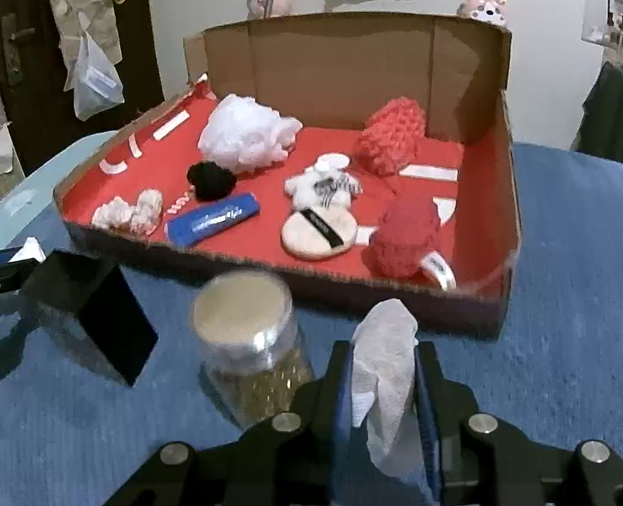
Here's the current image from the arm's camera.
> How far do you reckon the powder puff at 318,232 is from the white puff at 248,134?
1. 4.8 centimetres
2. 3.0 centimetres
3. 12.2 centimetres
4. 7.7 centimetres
3
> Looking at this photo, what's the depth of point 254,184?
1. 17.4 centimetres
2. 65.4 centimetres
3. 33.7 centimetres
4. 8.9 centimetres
3
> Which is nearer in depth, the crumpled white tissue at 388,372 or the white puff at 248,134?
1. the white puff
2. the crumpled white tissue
2
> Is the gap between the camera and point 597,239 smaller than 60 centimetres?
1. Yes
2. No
1
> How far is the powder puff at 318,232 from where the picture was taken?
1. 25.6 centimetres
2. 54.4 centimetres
1
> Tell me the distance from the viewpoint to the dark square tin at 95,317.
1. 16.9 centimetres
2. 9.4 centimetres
1
